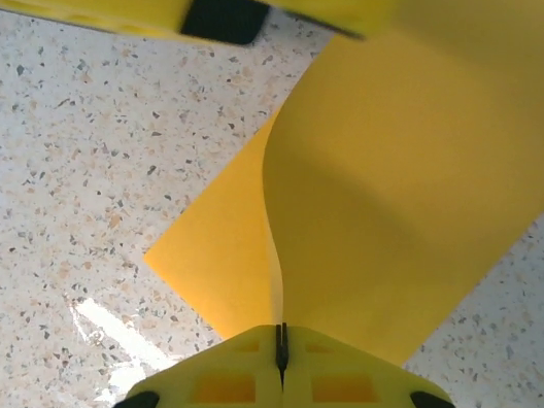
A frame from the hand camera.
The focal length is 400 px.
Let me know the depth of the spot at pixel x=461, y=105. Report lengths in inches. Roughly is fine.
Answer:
6 inches
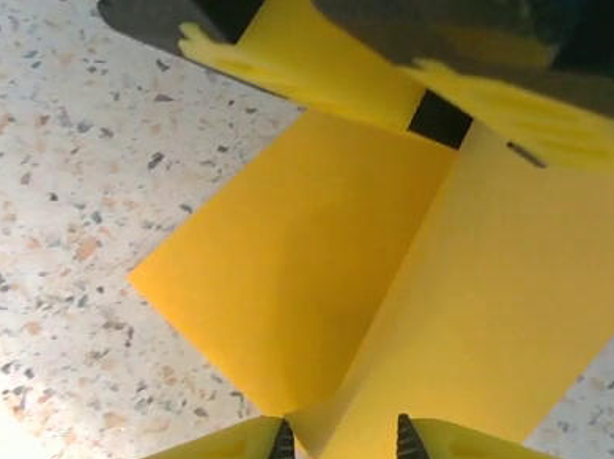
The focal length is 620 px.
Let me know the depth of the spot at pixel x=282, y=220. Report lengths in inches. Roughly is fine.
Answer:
6 inches
